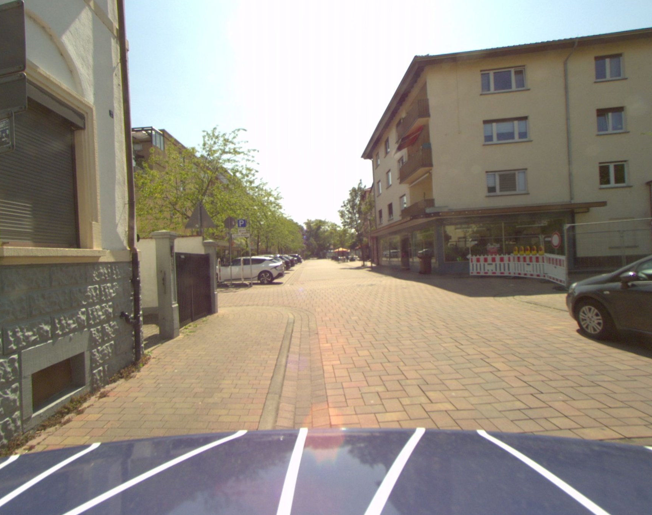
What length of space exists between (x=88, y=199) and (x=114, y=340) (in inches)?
72.7

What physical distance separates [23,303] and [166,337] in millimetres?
3256

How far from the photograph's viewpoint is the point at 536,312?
8.54 meters

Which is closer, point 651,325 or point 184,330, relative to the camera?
point 651,325

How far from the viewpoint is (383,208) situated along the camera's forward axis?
108 feet

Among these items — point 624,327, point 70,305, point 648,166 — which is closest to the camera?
point 70,305

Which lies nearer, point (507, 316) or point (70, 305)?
point (70, 305)

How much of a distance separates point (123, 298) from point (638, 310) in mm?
6727

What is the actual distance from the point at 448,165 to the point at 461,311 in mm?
12982

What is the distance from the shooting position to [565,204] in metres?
19.3

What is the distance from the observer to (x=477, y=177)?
19637 mm

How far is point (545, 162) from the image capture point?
1941 centimetres

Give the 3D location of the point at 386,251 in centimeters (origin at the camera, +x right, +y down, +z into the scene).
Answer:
(548, -55, 3224)

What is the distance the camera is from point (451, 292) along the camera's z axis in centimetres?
1254

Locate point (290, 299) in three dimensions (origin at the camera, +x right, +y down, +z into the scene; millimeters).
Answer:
(-1307, 1490, 12259)

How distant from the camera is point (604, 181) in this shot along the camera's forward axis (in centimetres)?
1941

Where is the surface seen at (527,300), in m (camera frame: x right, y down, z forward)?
(5.72, 1.23, 10.33)

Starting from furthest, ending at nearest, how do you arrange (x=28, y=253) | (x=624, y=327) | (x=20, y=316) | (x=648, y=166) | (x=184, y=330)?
1. (x=648, y=166)
2. (x=184, y=330)
3. (x=624, y=327)
4. (x=28, y=253)
5. (x=20, y=316)

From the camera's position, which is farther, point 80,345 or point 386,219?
point 386,219

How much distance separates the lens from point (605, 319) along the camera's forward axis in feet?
17.3

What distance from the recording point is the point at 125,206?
4351 millimetres

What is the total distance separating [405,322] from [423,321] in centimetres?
38

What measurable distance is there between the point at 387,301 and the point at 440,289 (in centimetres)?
333
